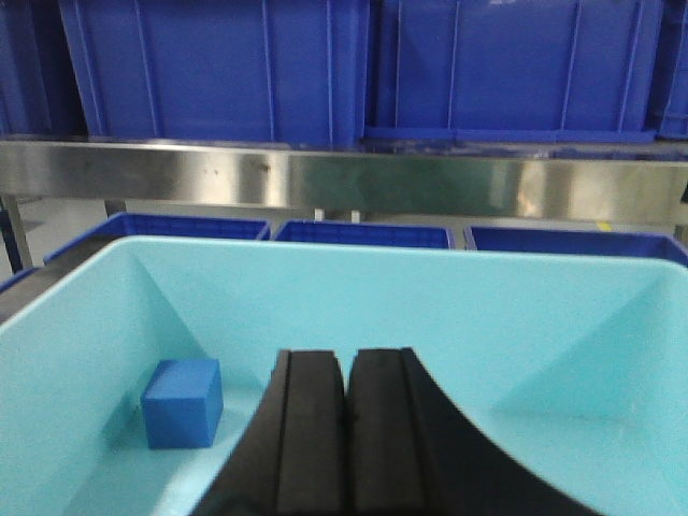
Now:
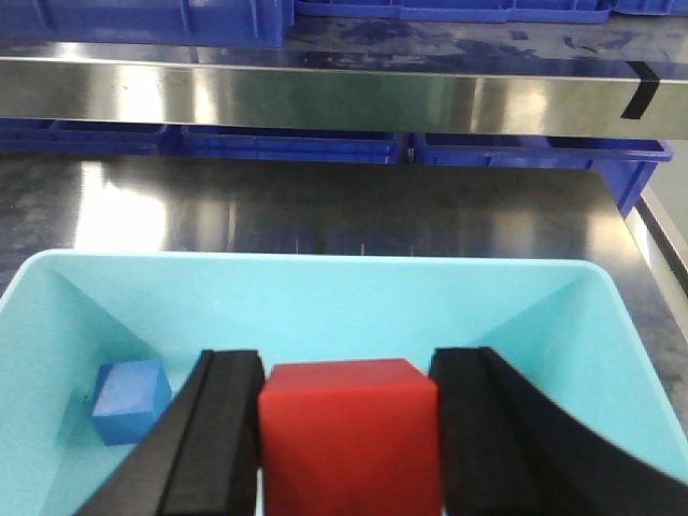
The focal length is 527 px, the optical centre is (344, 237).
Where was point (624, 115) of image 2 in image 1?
[683, 200]
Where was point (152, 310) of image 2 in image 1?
[214, 310]
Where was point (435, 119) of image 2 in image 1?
[495, 203]
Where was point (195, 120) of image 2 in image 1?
[274, 203]
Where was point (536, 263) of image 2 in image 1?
[608, 261]
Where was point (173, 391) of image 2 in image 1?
[222, 408]
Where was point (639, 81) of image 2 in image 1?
out of view
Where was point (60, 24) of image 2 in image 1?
[170, 131]
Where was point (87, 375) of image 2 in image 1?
[139, 384]
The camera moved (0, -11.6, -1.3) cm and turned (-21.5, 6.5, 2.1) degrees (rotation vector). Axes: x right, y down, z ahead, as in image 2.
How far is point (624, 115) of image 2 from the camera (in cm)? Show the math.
Same point in image 1: (683, 200)
Lens distortion: small
Without the rotation = (683, 200) rotated by (21.5, -6.5, -2.1) degrees = (628, -17)
Disparity in y = -17 − 115 = -132 px
Pixels from centre = -17 − 237 = -254 px
Depth = (focal length × move down − pixels from centre × move ahead) ÷ disparity = (527 × (-11.6) − (-254) × (-1.3)) ÷ (-132) = (-6113.2 − 330.2) ÷ (-132) = -6443.4 ÷ (-132) = 48.8 cm
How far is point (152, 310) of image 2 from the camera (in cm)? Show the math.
Same point in image 1: (214, 310)
Lens distortion: small
Without the rotation = (214, 310) rotated by (21.5, -6.5, -2.1) degrees = (144, 114)
Disparity in y = 114 − 310 = -196 px
Pixels from centre = 114 − 237 = -123 px
Depth = (focal length × move down − pixels from centre × move ahead) ÷ disparity = (527 × (-11.6) − (-123) × (-1.3)) ÷ (-196) = (-6113.2 − 159.9) ÷ (-196) = -6273.1 ÷ (-196) = 32.0 cm
